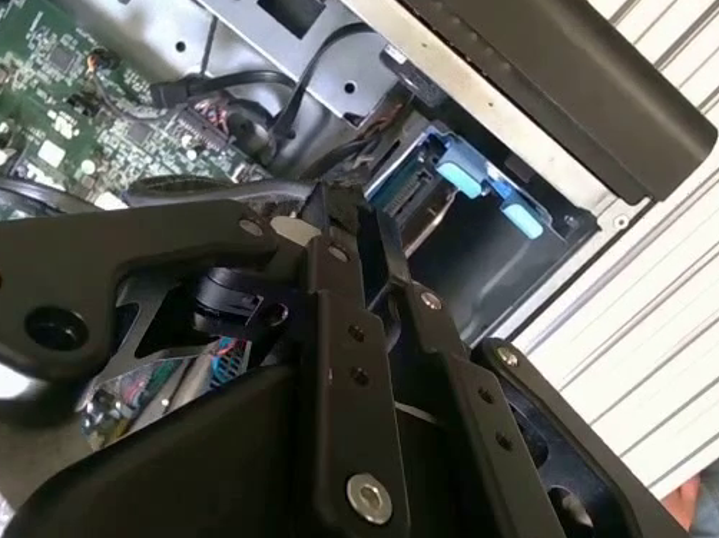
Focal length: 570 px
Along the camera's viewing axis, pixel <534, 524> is 7.2 cm out.
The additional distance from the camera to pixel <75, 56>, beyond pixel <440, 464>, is 23.0 cm.
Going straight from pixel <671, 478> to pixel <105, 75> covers 49.3 cm.
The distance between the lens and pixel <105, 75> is 31.8 cm.
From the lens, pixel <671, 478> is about 45.0 cm away.
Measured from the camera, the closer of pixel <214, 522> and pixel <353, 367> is pixel <214, 522>.
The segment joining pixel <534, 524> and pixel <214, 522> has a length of 3.9 cm.
